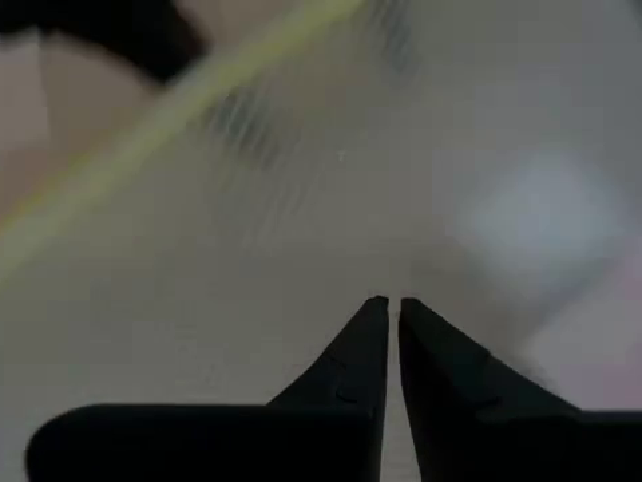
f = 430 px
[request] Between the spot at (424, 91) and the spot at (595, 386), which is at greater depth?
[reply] spot at (424, 91)
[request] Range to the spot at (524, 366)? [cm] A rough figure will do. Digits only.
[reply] 15
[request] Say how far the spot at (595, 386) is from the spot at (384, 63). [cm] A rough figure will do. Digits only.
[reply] 15
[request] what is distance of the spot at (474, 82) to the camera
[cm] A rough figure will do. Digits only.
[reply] 17
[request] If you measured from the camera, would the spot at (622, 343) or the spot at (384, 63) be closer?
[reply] spot at (622, 343)
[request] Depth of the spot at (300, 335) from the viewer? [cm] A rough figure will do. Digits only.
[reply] 17
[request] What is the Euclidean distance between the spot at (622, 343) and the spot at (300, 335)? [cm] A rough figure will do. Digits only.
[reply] 12
